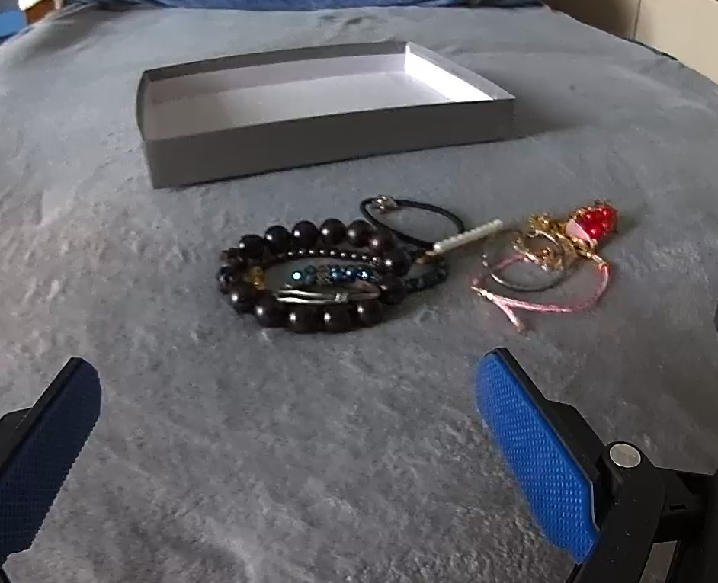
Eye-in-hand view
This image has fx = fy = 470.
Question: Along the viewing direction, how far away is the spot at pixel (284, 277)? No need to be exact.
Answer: 23 centimeters.

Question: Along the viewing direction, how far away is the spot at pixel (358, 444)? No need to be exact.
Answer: 16 centimeters.

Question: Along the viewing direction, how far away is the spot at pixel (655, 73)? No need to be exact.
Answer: 62 centimeters.

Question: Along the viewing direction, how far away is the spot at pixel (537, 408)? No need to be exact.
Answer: 9 centimeters.

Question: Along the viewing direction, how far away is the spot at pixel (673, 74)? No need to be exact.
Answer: 62 centimeters.

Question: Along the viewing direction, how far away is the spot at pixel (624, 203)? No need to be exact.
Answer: 31 centimeters.

